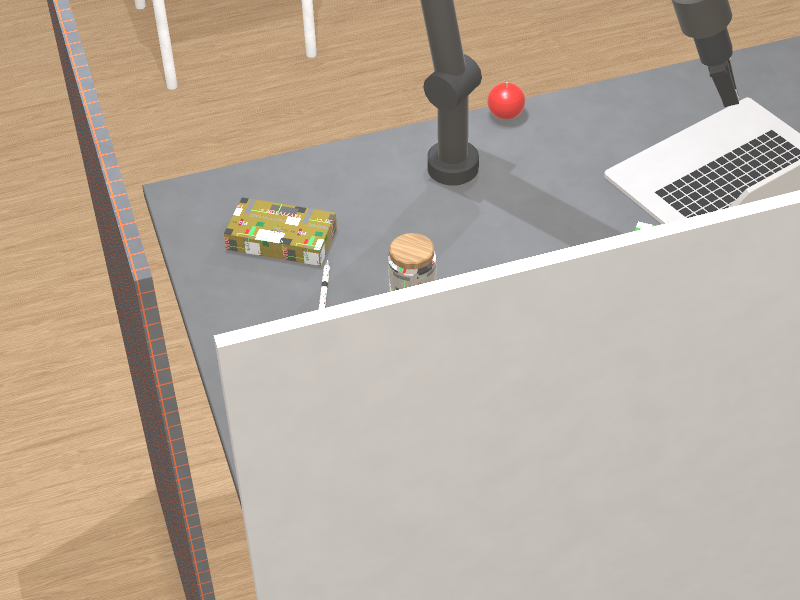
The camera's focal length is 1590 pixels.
depth from camera for the pen @ (324, 286)
Measure in m.
Answer: That's 2.5 meters.
I want to know how far the box @ (280, 231) is from the camera. Measure in m.
Answer: It's about 2.5 meters away.
At what distance from the camera does the laptop @ (713, 165) appear in m?
Answer: Depth: 2.6 meters.
Order pixel (434, 269) and pixel (788, 85) by distance to the camera: which is closest?
Answer: Pixel (434, 269) is the nearer one.
How much farther than pixel (799, 173) is pixel (46, 274) from the camera in m?
Answer: By about 1.2 meters.
